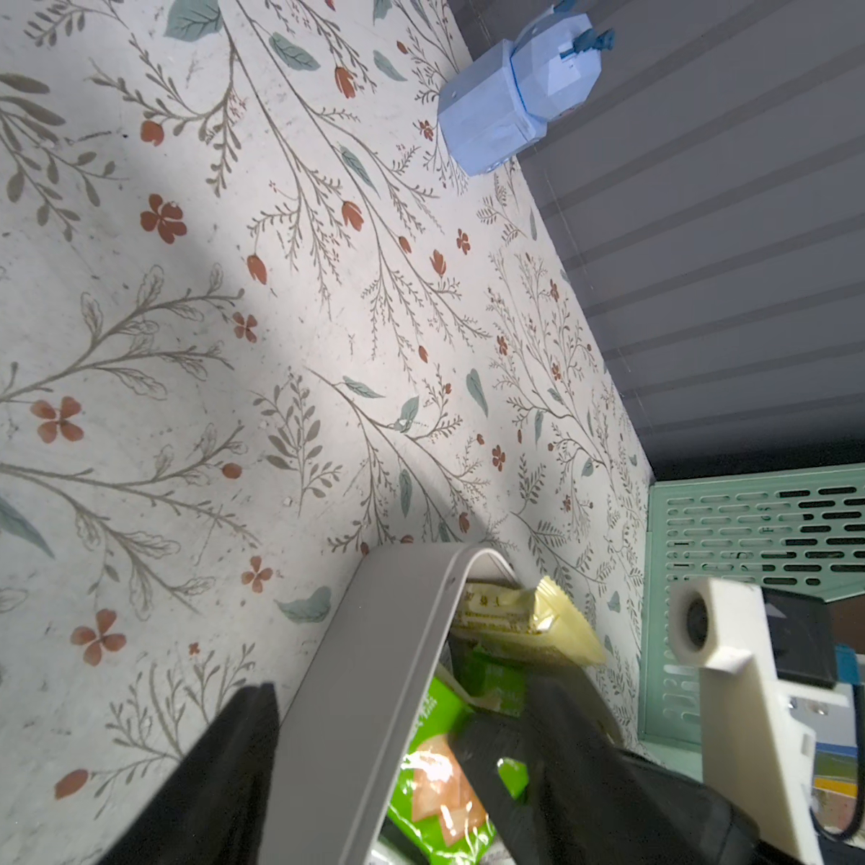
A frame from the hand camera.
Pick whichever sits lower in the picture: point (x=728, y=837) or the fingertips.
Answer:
point (x=728, y=837)
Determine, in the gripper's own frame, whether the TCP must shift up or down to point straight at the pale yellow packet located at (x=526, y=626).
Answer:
down
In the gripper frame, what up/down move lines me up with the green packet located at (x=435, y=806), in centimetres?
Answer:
10.8 down
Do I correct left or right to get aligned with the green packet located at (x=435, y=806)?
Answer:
right
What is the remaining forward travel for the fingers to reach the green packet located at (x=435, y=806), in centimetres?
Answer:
3.9
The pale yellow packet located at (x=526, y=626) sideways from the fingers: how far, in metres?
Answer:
0.056 to the right
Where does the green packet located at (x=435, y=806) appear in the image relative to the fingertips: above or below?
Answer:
below
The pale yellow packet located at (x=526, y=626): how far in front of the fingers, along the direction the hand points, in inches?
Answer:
3.3
